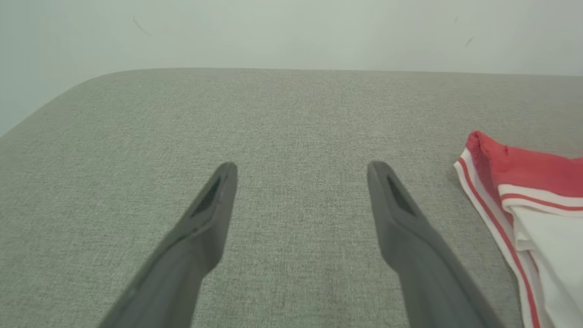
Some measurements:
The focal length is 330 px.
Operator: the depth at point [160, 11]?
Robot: Roughly 565 mm.
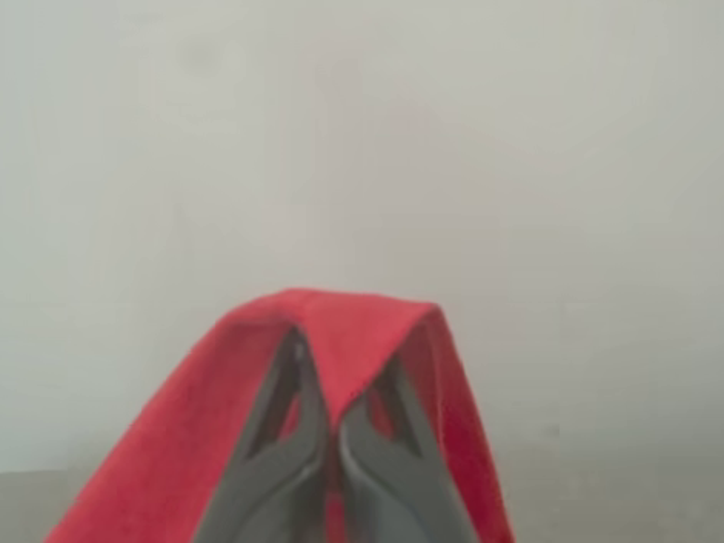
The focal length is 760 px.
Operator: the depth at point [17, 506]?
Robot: Roughly 520 mm.
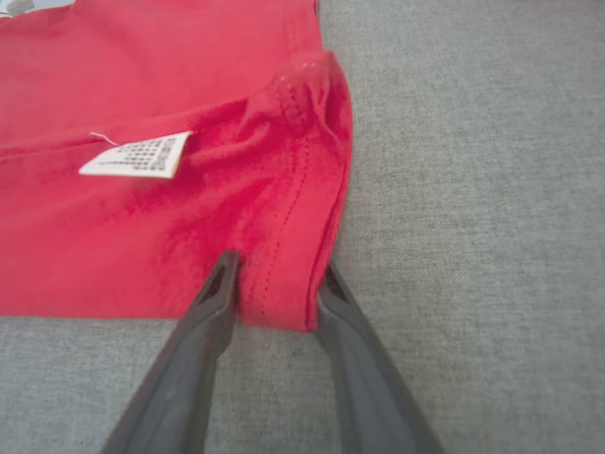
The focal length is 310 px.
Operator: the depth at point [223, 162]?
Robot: Roughly 119 mm.
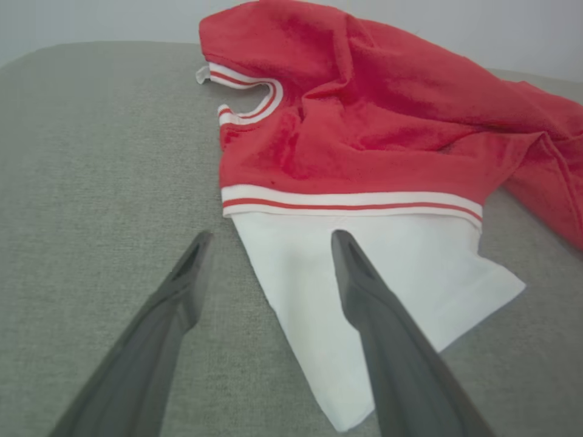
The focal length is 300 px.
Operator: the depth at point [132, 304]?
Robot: Roughly 149 mm.
